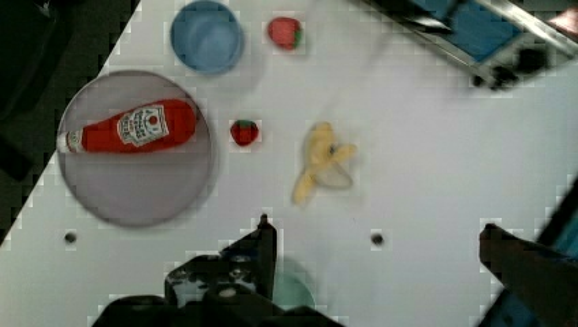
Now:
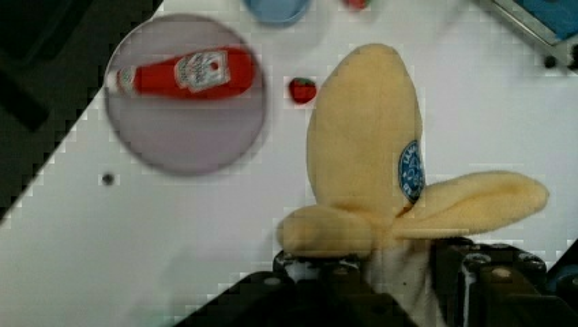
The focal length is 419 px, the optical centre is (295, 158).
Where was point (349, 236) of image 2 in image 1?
moved
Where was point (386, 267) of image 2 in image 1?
out of view
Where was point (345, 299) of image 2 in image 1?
on the gripper
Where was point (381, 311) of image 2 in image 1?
on the gripper
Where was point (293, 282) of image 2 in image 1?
on the gripper
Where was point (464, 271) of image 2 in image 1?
on the gripper
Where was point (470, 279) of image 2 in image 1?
on the gripper
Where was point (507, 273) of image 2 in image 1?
on the gripper
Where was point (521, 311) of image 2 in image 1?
on the gripper
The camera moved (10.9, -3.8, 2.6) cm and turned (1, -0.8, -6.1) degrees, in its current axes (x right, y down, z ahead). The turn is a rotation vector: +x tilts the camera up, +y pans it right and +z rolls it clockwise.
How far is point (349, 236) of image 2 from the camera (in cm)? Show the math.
In image 1: it moved, so can't triangulate
Depth ≈ 13.3 cm
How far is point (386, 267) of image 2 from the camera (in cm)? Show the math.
In image 1: out of view, so can't triangulate
Depth ≈ 14.2 cm
